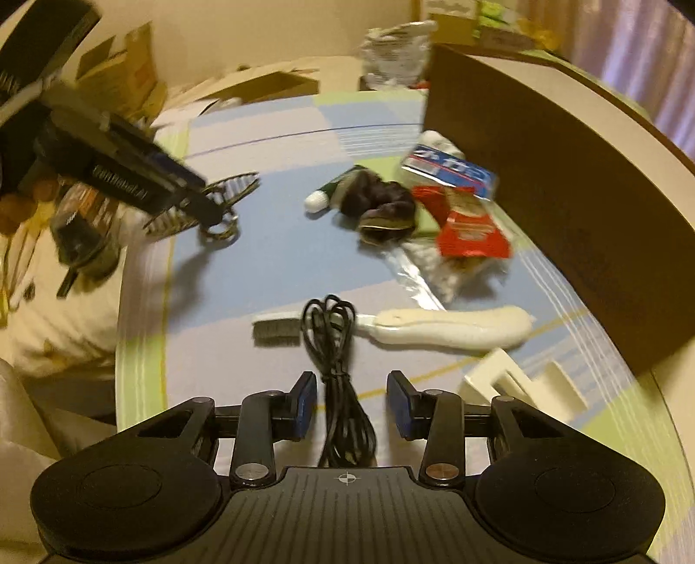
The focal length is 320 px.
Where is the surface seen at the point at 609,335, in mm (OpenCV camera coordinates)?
(205, 27, 192)

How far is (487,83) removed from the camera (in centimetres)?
20.8

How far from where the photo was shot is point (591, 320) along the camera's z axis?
20.1cm

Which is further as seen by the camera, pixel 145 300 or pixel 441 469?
pixel 145 300

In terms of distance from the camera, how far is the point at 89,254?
0.420m

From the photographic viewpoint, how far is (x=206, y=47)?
108.2 centimetres

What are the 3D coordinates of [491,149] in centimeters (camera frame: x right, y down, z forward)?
(12.7, -13.3, 24.3)

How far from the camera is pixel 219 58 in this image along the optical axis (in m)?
1.158

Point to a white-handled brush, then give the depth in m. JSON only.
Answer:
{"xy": [404, 328], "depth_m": 0.175}

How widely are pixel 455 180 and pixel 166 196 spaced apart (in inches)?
8.05

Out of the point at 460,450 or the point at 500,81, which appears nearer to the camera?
the point at 460,450

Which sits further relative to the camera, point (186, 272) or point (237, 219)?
point (237, 219)

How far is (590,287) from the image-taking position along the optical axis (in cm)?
20.0

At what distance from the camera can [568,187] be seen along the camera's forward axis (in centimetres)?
18.8

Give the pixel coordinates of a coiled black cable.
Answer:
[335, 347]

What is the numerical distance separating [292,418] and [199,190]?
17.0 cm

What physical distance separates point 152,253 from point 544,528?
272mm

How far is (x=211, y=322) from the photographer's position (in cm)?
19.0

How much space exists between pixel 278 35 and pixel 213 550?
1.755 meters
